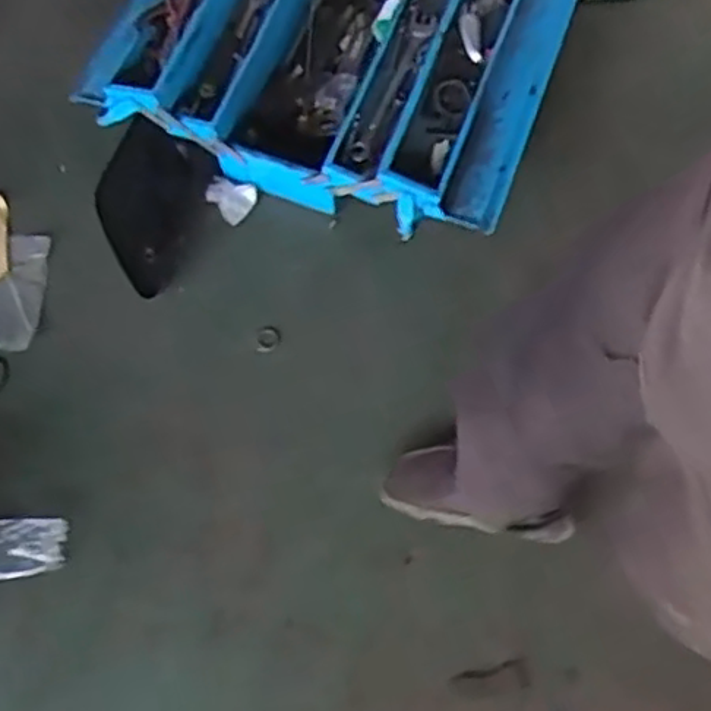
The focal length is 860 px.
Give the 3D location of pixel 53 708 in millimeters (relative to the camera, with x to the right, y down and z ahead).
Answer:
(-384, 449, 1123)

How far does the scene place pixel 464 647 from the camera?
1136 millimetres

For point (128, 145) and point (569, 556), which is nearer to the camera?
point (569, 556)

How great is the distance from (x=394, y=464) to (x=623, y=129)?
2.079ft

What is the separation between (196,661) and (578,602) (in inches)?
19.68

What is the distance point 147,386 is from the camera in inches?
50.20

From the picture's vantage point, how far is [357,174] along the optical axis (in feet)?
4.036

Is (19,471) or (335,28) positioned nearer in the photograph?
(19,471)

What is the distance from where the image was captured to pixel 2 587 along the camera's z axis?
116.4 cm

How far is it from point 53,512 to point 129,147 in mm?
548

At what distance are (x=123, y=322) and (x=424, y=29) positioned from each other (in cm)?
64.5

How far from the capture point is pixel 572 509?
1.117 meters

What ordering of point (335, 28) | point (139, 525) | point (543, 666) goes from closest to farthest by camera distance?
point (543, 666) → point (139, 525) → point (335, 28)

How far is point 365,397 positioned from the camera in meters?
1.305

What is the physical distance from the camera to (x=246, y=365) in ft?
4.235

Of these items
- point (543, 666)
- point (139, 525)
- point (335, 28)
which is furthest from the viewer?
point (335, 28)

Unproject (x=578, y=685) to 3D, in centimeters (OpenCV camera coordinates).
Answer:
(29.0, 42.7, 112.4)

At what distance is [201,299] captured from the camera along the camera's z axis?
1.300m

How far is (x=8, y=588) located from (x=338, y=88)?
88.8 centimetres

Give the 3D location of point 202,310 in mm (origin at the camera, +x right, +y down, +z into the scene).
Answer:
(-230, -68, 1295)

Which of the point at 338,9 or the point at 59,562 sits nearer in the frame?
the point at 59,562

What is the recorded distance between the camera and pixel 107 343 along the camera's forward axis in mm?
1281

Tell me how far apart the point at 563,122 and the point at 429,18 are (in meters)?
0.269
